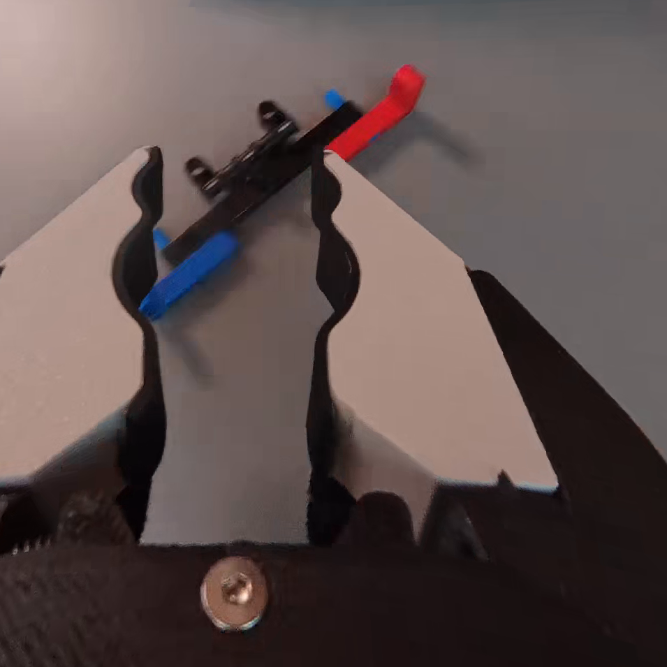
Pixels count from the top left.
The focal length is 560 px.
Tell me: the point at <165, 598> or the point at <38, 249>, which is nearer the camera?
the point at <165, 598>
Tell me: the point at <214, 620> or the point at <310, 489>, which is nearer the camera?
the point at <214, 620>
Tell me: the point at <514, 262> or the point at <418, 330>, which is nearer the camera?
the point at <418, 330>
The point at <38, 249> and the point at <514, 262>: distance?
approx. 150 millimeters
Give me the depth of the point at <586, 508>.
approx. 72 millimeters
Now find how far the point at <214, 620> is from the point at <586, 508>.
approx. 41 millimeters
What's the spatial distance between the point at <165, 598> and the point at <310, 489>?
approx. 128 millimeters
